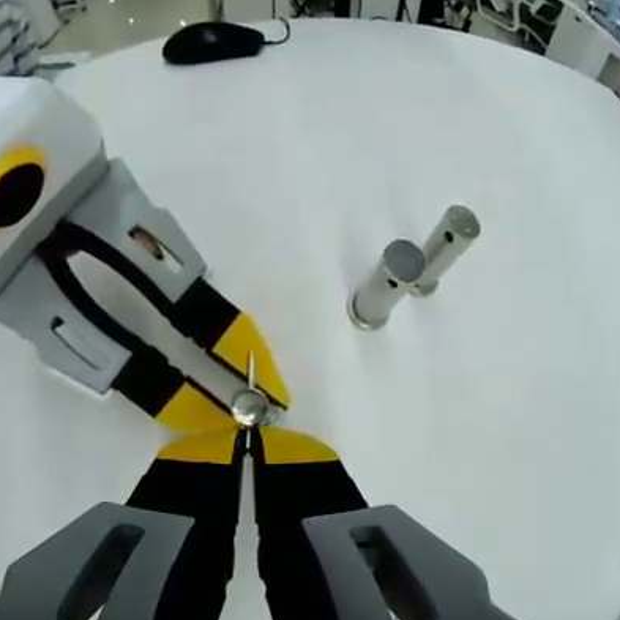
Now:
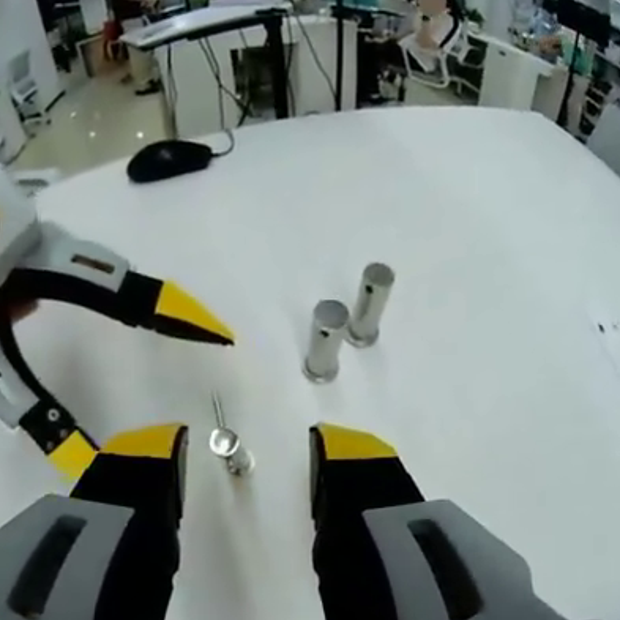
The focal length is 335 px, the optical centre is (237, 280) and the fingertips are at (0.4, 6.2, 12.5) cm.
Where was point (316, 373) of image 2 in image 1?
[363, 317]
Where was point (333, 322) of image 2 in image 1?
[407, 273]
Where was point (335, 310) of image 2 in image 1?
[410, 256]
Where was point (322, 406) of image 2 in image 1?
[364, 354]
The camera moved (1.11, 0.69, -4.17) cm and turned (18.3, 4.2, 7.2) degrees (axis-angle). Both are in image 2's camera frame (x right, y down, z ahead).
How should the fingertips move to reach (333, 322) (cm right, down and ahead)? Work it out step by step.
In image 1: (407, 273)
Lens distortion: too large to triangulate
Estimated depth ≈ 16.5 cm
Right of the camera ≈ 4.9 cm
Down from the camera ≈ 2.1 cm
From the fingertips = (right, down, depth) - fingertips = (4.9, 2.1, 16.5) - (0.4, 6.2, 12.5) = (4.5, -4.1, 4.0) cm
Would closing now pinch that exact spot? no
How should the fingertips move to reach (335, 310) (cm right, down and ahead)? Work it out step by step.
In image 1: (410, 256)
Lens distortion: too large to triangulate
Estimated depth ≈ 17.0 cm
Right of the camera = (x - centre x) · depth / focal length = (335 - 237) · 17.0 / 335 = 5.0 cm
Down from the camera = (y - centre y) · depth / focal length = (310 - 280) · 17.0 / 335 = 1.5 cm
From the fingertips = (right, down, depth) - fingertips = (5.0, 1.5, 17.0) - (0.4, 6.2, 12.5) = (4.6, -4.7, 4.5) cm
Would closing now pinch that exact spot? no
